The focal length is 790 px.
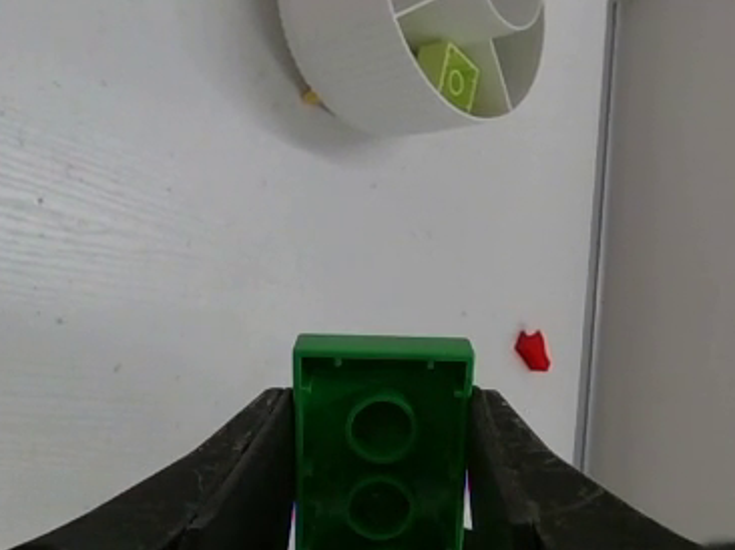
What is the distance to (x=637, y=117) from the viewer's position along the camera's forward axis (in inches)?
31.22

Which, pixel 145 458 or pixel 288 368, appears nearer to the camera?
pixel 145 458

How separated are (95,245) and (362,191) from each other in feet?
0.586

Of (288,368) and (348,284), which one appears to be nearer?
(288,368)

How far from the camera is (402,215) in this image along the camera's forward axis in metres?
0.518

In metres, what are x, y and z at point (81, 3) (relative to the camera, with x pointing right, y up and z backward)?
(-0.128, 0.121, -0.364)

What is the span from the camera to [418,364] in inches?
5.47

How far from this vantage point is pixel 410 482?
143 mm

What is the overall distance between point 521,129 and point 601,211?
0.157 metres

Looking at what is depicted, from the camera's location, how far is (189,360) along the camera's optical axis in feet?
1.304

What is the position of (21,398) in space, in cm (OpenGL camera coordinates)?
(-14.6, -5.3, -33.6)

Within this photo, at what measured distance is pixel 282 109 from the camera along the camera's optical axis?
44.6 centimetres

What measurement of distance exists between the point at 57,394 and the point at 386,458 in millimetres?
251

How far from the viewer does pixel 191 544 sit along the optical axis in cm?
7.8

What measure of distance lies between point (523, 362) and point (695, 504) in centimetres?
22.3

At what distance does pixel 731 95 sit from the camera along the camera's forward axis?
732mm

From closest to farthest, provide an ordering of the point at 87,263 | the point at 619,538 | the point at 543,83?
the point at 619,538
the point at 87,263
the point at 543,83

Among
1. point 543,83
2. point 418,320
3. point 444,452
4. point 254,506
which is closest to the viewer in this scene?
point 254,506

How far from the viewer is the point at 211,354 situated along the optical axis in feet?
1.334

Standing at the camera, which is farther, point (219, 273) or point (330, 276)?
point (330, 276)

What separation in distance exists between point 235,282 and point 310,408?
0.935 ft

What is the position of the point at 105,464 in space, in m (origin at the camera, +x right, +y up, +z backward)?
(-0.120, -0.087, -0.362)

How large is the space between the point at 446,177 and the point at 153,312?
0.809 ft
